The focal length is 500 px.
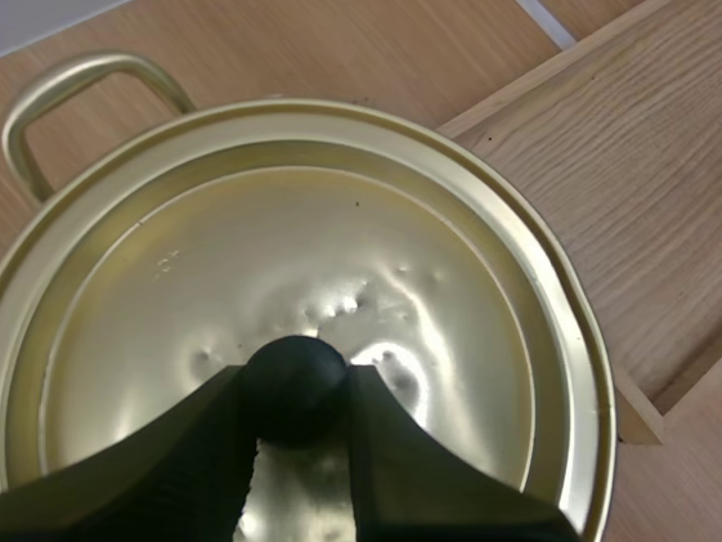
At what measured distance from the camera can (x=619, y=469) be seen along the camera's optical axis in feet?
0.72

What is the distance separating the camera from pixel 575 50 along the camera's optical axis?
25.0 cm

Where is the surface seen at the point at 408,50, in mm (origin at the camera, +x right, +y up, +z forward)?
(25, 116, 261)

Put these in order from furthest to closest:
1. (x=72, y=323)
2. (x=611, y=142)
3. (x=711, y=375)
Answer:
1. (x=611, y=142)
2. (x=711, y=375)
3. (x=72, y=323)

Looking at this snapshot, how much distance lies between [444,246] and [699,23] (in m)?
0.26

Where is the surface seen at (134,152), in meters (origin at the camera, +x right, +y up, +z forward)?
(-0.063, 0.033, 0.138)

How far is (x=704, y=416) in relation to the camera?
0.23 m

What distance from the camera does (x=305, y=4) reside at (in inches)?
10.18

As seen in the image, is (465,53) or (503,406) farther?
(465,53)

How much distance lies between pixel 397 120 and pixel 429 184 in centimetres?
2.2

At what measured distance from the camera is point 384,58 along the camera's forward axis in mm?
258

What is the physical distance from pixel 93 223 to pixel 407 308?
3.53 inches

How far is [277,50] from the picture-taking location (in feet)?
0.81

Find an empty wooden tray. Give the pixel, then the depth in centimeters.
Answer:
(654,196), 25.1 centimeters

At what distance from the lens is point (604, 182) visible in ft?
0.82

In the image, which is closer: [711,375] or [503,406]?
[503,406]

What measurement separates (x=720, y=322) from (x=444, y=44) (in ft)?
0.64

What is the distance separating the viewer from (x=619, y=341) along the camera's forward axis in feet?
0.75
